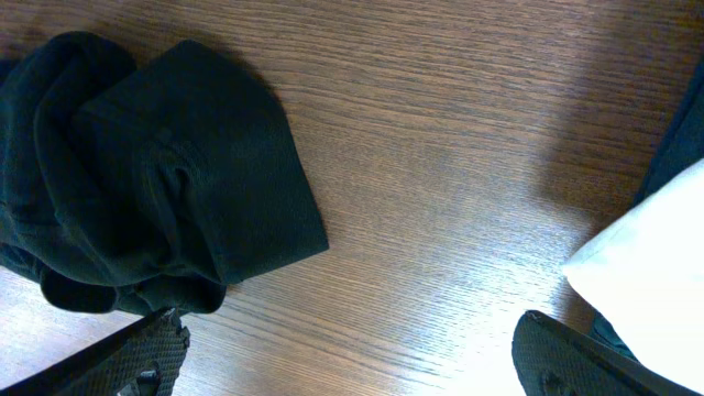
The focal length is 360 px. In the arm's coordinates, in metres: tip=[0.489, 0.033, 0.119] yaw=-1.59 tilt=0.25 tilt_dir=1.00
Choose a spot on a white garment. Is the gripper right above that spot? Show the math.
White garment: at (634, 271)
Where the gripper would land: (395, 195)
Offset right in the image ~ 0.103 m
Offset up in the image ~ -0.010 m
Image right, in the arm's axes = (cos(yaw), sin(yaw)) = (cos(-1.59), sin(-1.59)) = (-0.019, -1.000)
Image up, in the arm's axes = (-sin(yaw), cos(yaw)) = (1.000, -0.019)
Move = offset right * image right + offset up * image up = 0.103 * (-0.019, -1.000) + (-0.010) * (1.000, -0.019) = (-0.012, -0.103) m
New position = tip + move = (0.489, 0.033) + (-0.012, -0.103) = (0.477, -0.070) m
Length of the move = sqrt((-0.012)**2 + (-0.103)**2) = 0.104 m
Lined up (within 0.02 m)? 0.104 >= 0.02, so no
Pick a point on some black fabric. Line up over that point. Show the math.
Black fabric: at (157, 202)
Where the gripper would land: (395, 195)
Offset right in the image ~ -0.132 m
Offset up in the image ~ -0.003 m
Image right, in the arm's axes = (cos(yaw), sin(yaw)) = (cos(-1.59), sin(-1.59)) = (-0.019, -1.000)
Image up, in the arm's axes = (-sin(yaw), cos(yaw)) = (1.000, -0.019)
Move = offset right * image right + offset up * image up = -0.132 * (-0.019, -1.000) + (-0.003) * (1.000, -0.019) = (0.000, 0.132) m
New position = tip + move = (0.489, 0.033) + (0.000, 0.132) = (0.489, 0.165) m
Length of the move = sqrt(0.000**2 + 0.132**2) = 0.132 m
Lined up already (within 0.02 m)? 0.132 >= 0.02, so no
